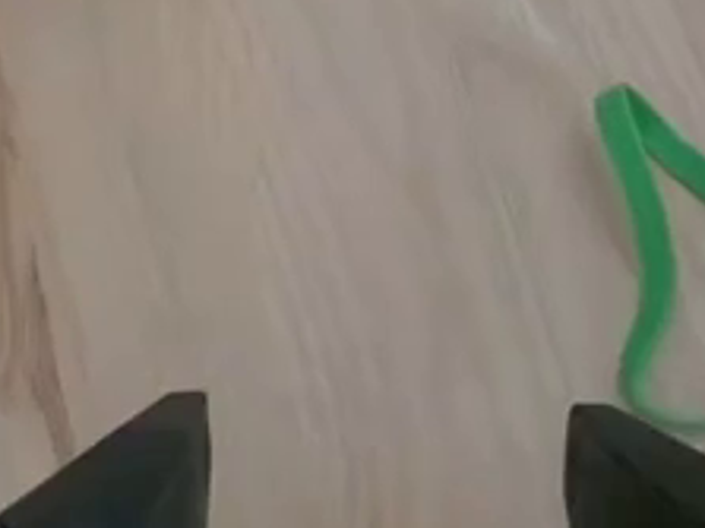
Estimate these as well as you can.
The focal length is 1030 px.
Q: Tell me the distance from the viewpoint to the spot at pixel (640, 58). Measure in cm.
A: Approximately 21.1 centimetres
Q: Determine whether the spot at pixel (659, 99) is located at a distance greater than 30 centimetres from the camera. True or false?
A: False
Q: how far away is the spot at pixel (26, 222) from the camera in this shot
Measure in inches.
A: Approximately 8.0 inches
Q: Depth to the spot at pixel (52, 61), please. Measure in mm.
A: Approximately 214 millimetres
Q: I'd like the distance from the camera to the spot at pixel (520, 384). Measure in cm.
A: Approximately 19.3 centimetres
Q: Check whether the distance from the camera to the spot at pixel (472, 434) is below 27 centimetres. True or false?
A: True
